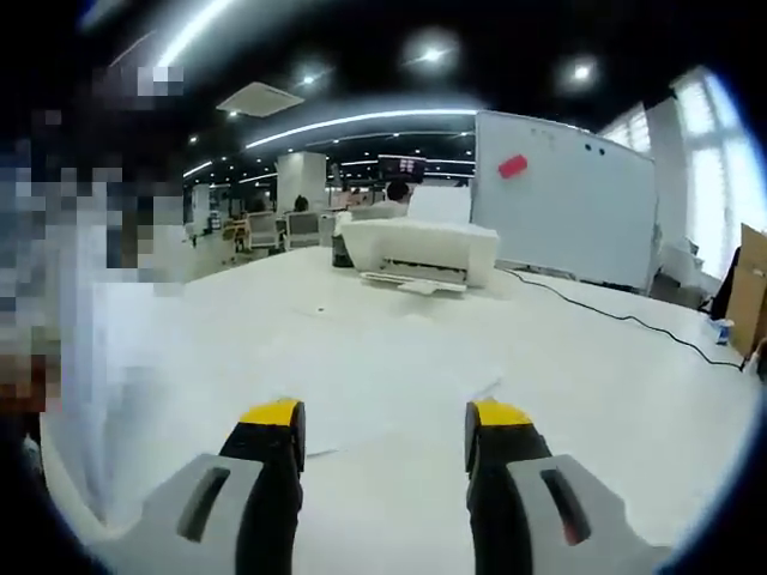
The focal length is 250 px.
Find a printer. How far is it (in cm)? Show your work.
Pixel: (424, 256)
Edge pixels: (347, 249), (494, 264)
Apparent size = √((494 - 347)² + (264 - 249)²) = 148 px
True size ≈ 40.5 cm
Depth = focal length · true size / apparent size = 250 · 40.5 / 148 = 68.4 cm
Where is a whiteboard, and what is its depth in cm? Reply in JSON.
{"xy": [577, 215], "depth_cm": 72.7}
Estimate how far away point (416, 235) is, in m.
0.631
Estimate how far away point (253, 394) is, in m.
0.243
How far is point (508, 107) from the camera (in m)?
2.722
